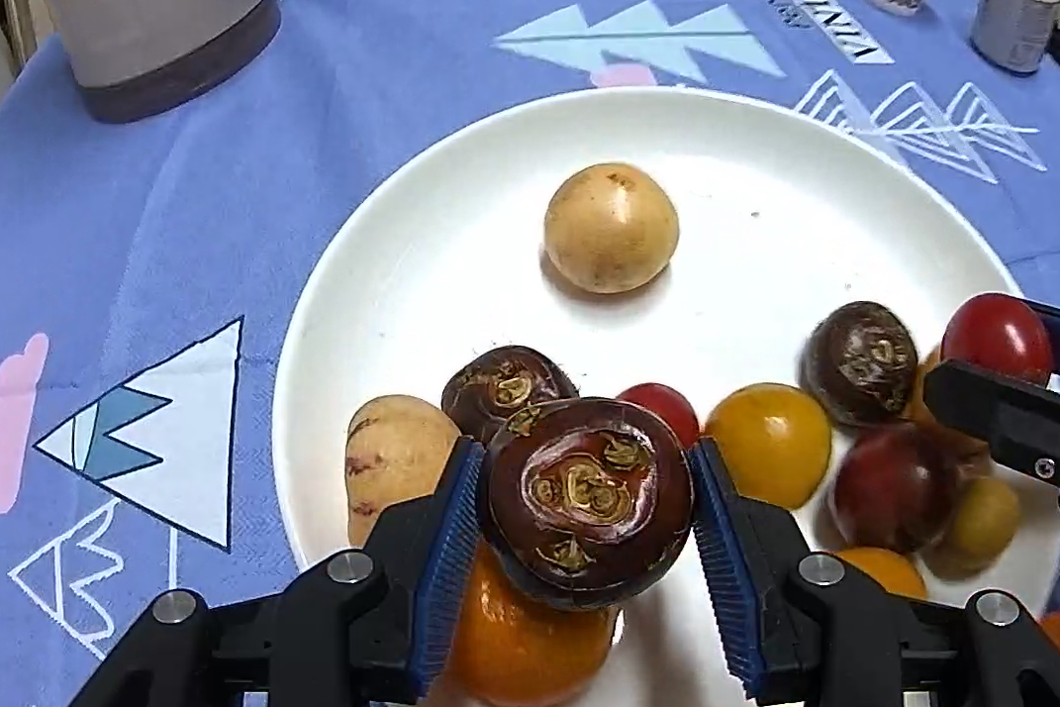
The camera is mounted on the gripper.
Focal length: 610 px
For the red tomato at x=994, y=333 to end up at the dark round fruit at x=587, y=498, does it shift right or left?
left
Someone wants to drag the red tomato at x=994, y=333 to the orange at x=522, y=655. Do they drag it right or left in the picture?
left
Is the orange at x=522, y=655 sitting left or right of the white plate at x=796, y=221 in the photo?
left
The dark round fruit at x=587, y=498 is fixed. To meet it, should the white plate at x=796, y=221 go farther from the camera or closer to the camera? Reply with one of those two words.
closer
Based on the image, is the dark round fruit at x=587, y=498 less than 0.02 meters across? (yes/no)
no
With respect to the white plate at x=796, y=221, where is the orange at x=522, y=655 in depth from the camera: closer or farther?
closer
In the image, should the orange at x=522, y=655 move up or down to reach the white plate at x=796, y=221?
up
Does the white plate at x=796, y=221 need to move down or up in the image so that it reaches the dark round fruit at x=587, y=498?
down
